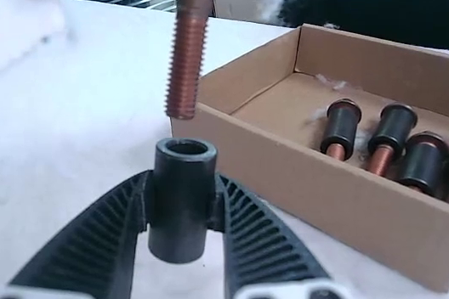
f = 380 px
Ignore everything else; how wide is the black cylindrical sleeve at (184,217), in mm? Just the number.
19
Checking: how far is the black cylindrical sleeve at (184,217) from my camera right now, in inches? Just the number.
4.8
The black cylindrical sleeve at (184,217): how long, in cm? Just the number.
4.2
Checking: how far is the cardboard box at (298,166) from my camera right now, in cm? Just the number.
17.5
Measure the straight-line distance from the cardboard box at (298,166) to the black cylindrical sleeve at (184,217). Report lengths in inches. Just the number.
2.9
